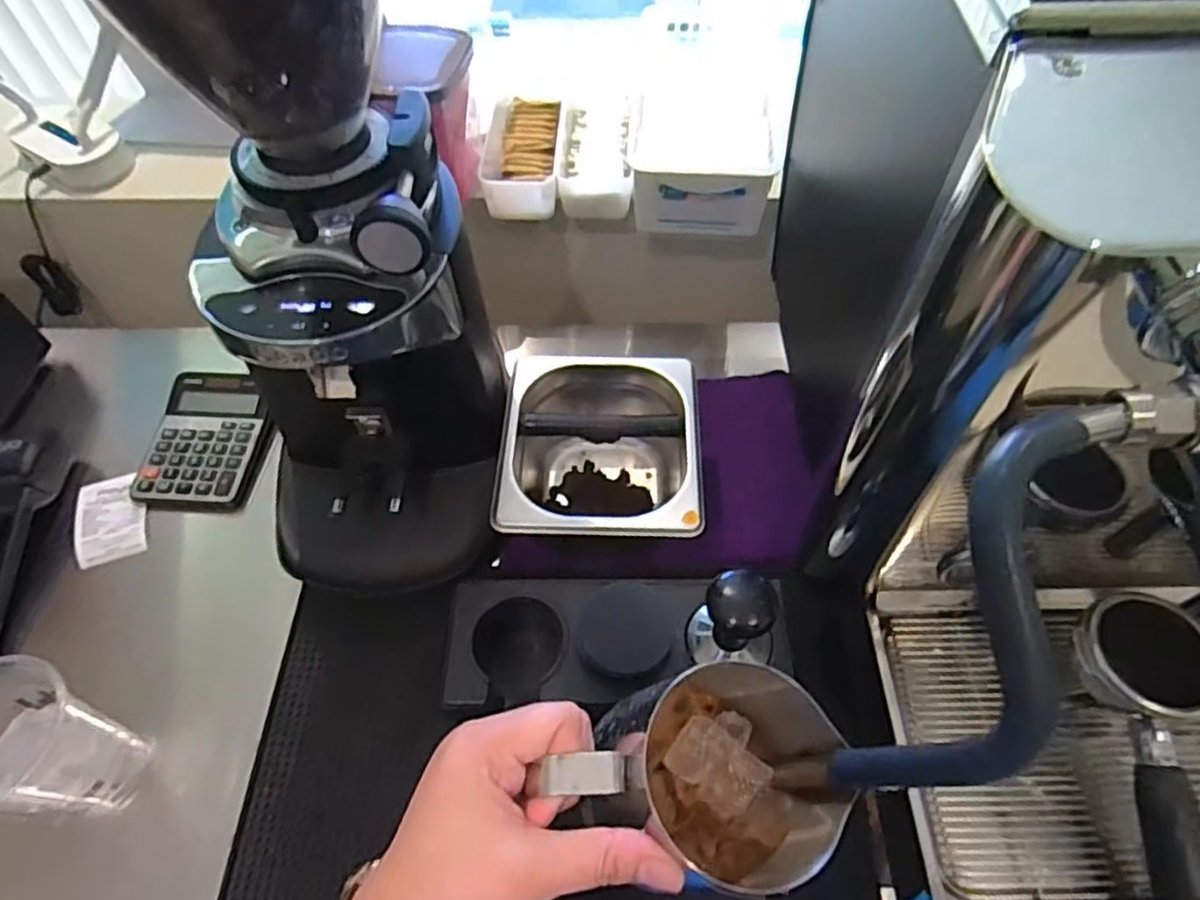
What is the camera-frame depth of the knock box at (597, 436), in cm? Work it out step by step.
Opposite edges: (501, 447), (699, 447)
Physical size across the view ≈ 17.1 cm
Size in the image = 699 - 501 = 198 px
Focal length ≈ 690 px
Distance = focal length × physical size / size in the image = 690 × 17.1 / 198 = 59.6 cm
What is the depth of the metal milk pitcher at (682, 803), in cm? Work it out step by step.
Opposite edges: (535, 789), (858, 791)
Physical size across the view ≈ 14.5 cm
Size in the image = √((858 - 535)² + (791 - 789)²) = 323 px
Distance = focal length × physical size / size in the image = 690 × 14.5 / 323 = 31.0 cm
